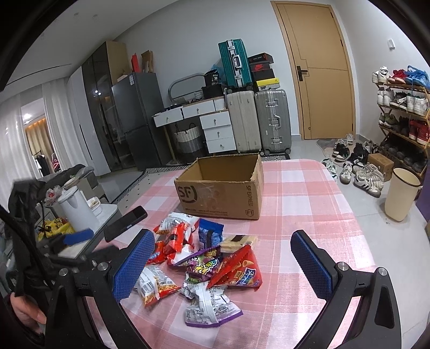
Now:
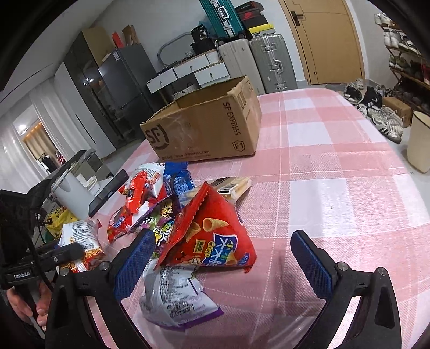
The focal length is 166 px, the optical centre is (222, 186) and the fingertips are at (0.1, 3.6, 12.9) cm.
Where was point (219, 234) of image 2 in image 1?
[248, 268]
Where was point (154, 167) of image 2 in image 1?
[184, 217]
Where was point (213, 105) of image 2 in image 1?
[239, 185]
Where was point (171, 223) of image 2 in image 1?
[214, 261]
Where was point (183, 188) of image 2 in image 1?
[217, 240]
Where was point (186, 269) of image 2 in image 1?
[220, 289]
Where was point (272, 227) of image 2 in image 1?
[270, 267]
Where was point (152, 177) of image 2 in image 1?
[185, 226]
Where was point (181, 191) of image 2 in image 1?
[216, 241]
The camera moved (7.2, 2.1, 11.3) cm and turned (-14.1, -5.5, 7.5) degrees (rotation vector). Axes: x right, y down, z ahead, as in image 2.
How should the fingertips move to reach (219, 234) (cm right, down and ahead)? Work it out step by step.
In image 1: (248, 268)
Lens distortion: too large to triangulate
Estimated depth ≈ 11.5 cm
Right of the camera = (x - centre x) * depth / focal length = (219 - 222) * 11.5 / 166 = -0.2 cm
Down from the camera = (y - centre y) * depth / focal length = (234 - 186) * 11.5 / 166 = 3.3 cm
Offset = (right, down, depth) - fingertips = (-0.2, 3.3, 11.5) - (0.1, 3.6, 12.9) = (-0.3, -0.3, -1.4) cm
If I closed now, would that point be between the fingertips? yes
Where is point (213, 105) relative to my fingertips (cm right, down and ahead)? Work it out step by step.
In image 1: (239, 185)
Lens distortion: small
With the camera's turn undone = (239, 185) rotated by (14.1, 5.5, -7.5) degrees = (253, 140)
Parallax in x = 253 - 213 = 40 px
Pixels from centre = 253 - 222 = 31 px
Depth = (focal length * move right - pixels from centre * move ahead) / parallax = (166 * 7.2 - 31 * 11.3) / 40 = (1195.2 - 350.3) / 40 = 844.9 / 40 = 21.1 cm
Right of the camera ≈ -1.3 cm
Down from the camera ≈ -11.3 cm
Offset = (right, down, depth) - fingertips = (-1.3, -11.3, 21.1) - (0.1, 3.6, 12.9) = (-1.4, -14.9, 8.2) cm
If I closed now, would that point be between the fingertips? no
